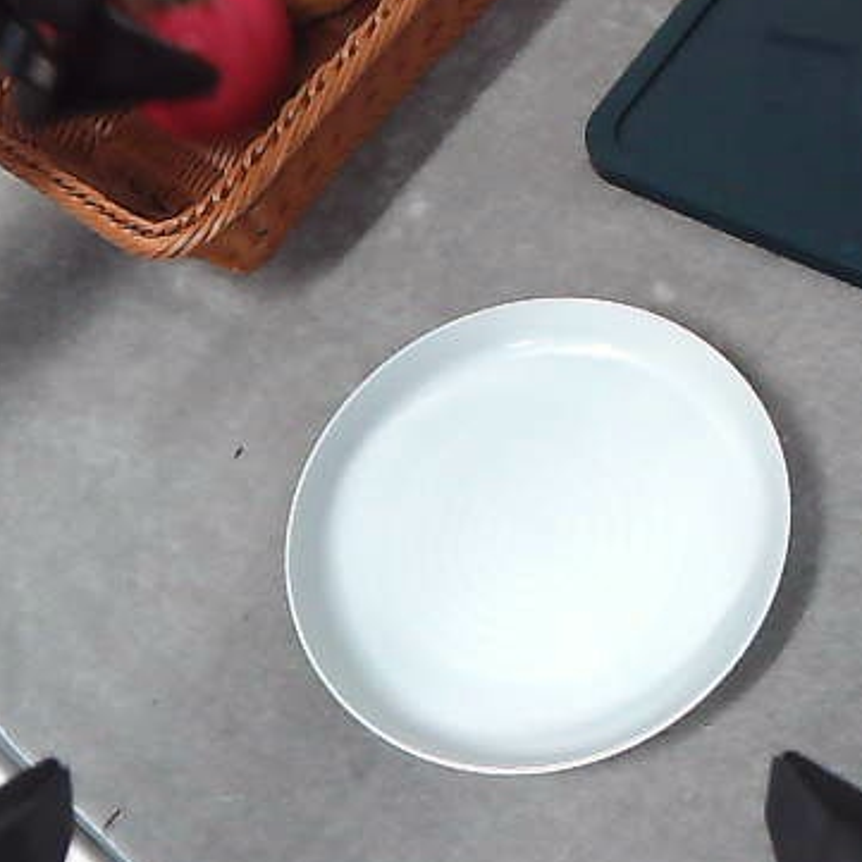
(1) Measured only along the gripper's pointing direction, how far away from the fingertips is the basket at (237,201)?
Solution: 34.9 centimetres.
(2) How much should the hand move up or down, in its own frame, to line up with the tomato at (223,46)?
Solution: The up/down move of the end effector in its own frame that lines it up with the tomato at (223,46) is 9.8 centimetres up.
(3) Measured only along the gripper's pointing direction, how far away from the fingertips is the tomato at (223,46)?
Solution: 40.2 centimetres.
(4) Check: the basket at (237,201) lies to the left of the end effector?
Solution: Yep
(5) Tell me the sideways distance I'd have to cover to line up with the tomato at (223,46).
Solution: 8.4 centimetres to the left, more or less.
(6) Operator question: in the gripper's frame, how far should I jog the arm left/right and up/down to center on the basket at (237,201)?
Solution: The gripper should go 7.4 centimetres to the left and 3.9 centimetres up.
